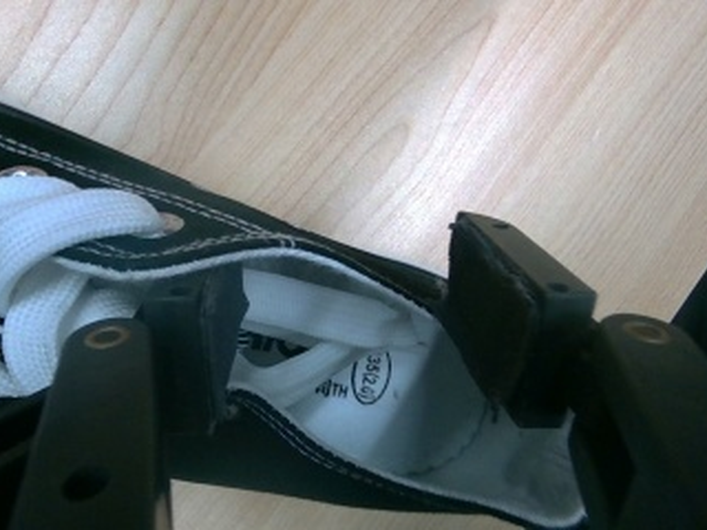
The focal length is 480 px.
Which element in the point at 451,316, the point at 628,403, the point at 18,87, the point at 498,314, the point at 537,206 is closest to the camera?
the point at 628,403

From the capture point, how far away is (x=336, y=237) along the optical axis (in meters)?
0.163

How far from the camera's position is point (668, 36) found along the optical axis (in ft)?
0.611

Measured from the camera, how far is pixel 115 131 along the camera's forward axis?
14.5cm

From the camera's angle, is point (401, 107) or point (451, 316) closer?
point (451, 316)

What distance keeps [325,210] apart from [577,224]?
0.094 m

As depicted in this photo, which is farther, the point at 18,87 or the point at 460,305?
the point at 18,87

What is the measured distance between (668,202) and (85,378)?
0.205m

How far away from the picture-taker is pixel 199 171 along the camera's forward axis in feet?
0.497

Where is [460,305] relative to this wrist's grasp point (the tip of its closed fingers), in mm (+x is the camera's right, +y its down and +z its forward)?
(28, 14, 4)

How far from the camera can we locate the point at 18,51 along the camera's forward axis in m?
0.137

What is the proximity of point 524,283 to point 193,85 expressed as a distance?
120mm

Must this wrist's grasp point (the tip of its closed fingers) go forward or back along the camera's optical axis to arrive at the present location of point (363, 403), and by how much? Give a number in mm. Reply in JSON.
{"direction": "forward", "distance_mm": 18}

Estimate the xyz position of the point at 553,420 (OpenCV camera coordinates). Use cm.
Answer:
(3.5, 2.8, 8.7)

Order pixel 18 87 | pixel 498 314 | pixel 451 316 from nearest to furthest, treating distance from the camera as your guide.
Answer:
pixel 498 314 < pixel 451 316 < pixel 18 87

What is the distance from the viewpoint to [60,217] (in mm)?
81

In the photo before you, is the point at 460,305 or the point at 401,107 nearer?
the point at 460,305

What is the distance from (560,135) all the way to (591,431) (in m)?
0.131

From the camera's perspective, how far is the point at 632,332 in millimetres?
76

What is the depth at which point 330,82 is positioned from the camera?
16.0 cm

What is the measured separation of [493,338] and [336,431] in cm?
5.1

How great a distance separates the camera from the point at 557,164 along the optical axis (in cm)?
17.9

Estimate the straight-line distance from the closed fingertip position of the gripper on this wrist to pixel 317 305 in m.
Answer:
0.018

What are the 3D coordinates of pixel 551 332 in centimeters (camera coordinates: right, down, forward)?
(3.2, 1.1, 8.0)

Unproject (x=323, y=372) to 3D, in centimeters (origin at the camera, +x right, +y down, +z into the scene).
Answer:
(-0.8, 2.7, 12.0)

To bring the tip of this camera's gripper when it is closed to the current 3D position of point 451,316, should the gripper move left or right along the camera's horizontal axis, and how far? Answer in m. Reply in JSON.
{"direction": "right", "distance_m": 0.027}

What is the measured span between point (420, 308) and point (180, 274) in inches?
2.27
